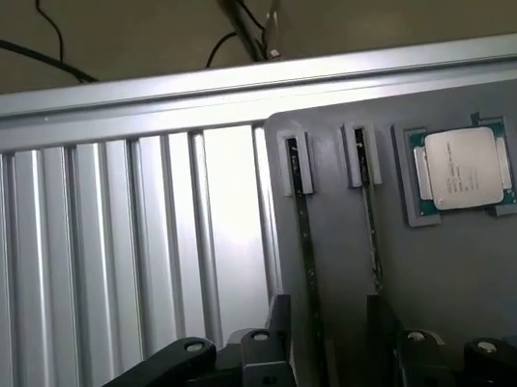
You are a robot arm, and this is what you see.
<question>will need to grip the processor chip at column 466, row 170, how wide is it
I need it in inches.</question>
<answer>Something like 1.5in.</answer>
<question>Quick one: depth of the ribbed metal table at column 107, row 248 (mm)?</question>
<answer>The ribbed metal table at column 107, row 248 sits about 235mm away.</answer>
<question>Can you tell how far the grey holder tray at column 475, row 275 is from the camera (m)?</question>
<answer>Its depth is about 0.212m.</answer>
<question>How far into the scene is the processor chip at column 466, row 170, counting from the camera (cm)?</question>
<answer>It's 20.3cm away.</answer>
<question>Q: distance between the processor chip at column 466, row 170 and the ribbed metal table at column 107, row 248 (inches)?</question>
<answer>That's roughly 8.5in.</answer>
